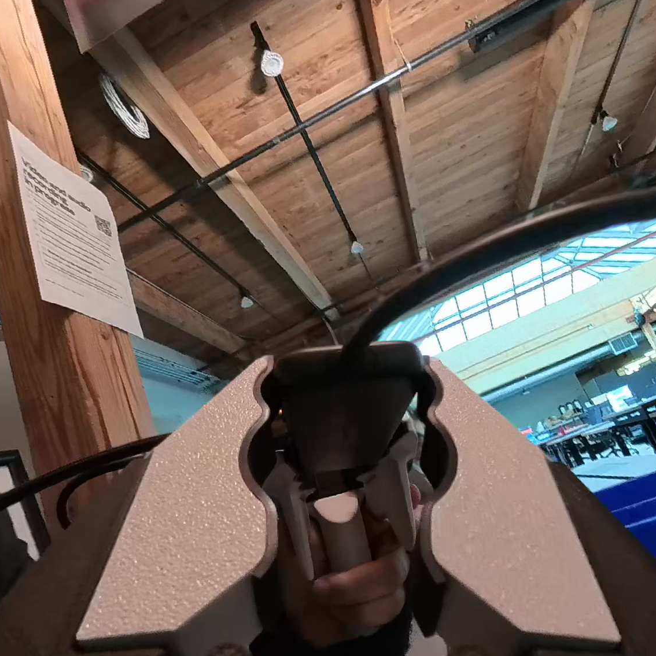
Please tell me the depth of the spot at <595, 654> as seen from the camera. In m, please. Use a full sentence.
The distance from the camera to the spot at <595, 654> comes out to 0.052 m.
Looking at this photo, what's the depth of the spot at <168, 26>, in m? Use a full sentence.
Along the camera's viewing axis, the spot at <168, 26> is 2.691 m out.
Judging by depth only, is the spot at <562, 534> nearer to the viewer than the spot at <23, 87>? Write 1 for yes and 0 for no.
1
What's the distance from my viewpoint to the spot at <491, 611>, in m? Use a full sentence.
The range from the camera to the spot at <491, 611> is 0.058 m.
